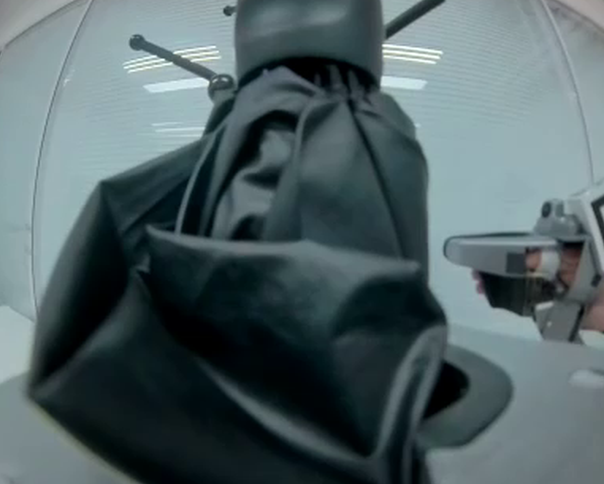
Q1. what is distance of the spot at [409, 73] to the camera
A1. Maybe 744 mm.

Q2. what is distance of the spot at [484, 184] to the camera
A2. Maybe 763 mm.

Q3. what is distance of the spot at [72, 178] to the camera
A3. Maybe 814 mm.

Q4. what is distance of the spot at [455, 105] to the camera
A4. Maybe 742 mm.

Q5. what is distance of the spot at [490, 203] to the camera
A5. Maybe 768 mm.

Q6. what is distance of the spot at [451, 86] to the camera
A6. Maybe 736 mm.

